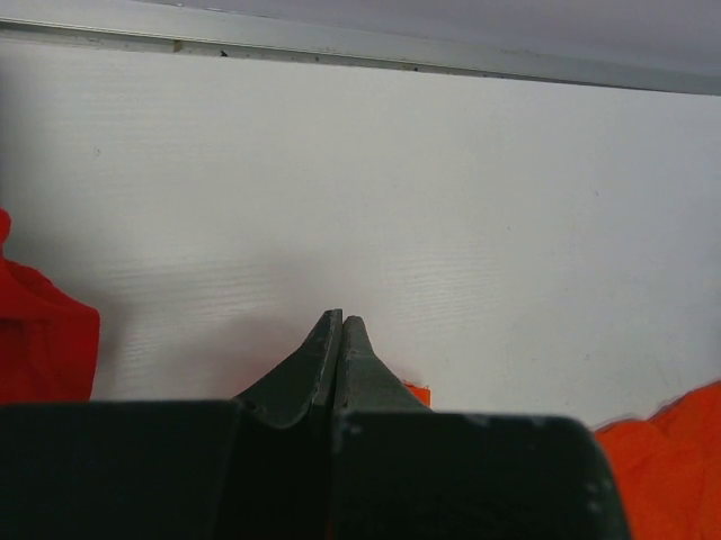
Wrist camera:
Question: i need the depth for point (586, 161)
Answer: Roughly 13.9 inches.

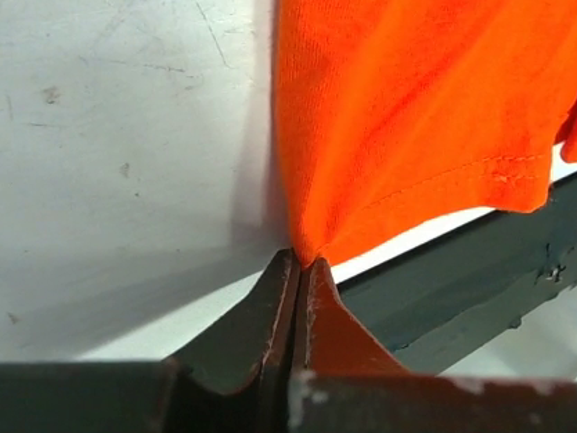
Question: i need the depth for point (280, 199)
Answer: Roughly 5.4 inches.

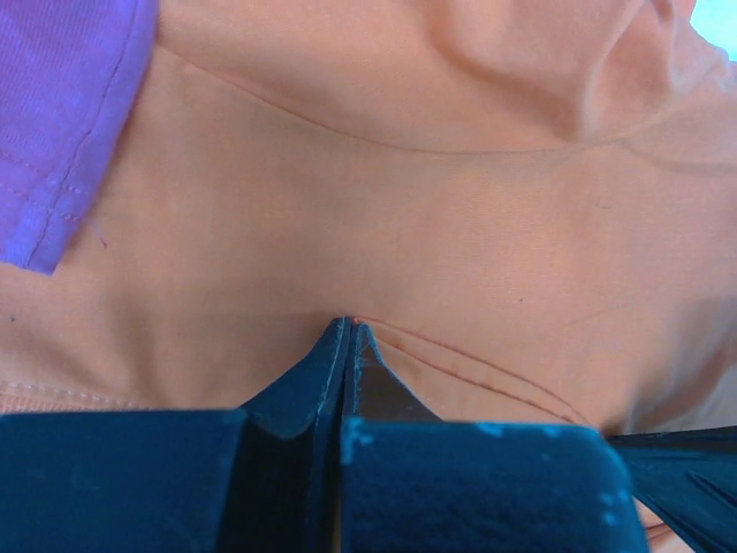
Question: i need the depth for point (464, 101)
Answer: Roughly 5.5 inches.

